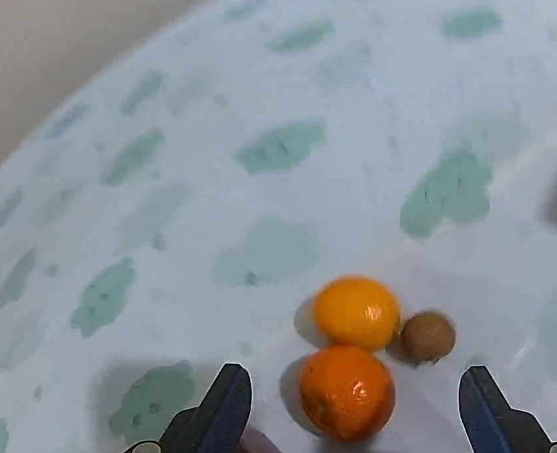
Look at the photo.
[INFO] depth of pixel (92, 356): 0.243 meters
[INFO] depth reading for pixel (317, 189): 0.249 meters
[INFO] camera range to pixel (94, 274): 0.281 meters
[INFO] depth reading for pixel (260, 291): 0.224 meters
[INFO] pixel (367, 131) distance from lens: 0.262 meters
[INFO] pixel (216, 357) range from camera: 0.212 meters
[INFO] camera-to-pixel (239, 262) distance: 0.240 meters
